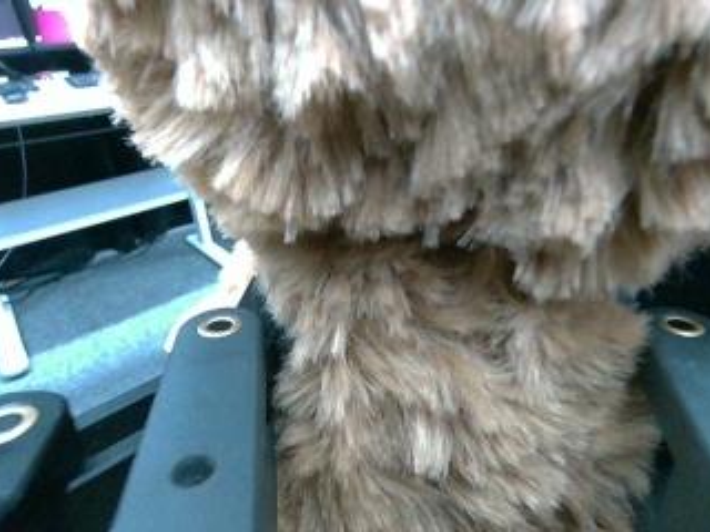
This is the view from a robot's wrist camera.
Relative to the camera, the spot at (358, 320) sits at a depth of 7.1 cm.
Measured from the camera, the spot at (473, 468) is 7.2 cm away.
The estimated distance from the spot at (222, 373) to the spot at (473, 468) is 4.0 cm.
Out of the spot at (123, 182) and the spot at (222, 373), the one further from the camera is the spot at (123, 182).
In this photo, of the spot at (502, 366) and the spot at (43, 329), the more distant one is the spot at (43, 329).
From the viewpoint of this photo, the spot at (134, 169) is 205.2 cm away.
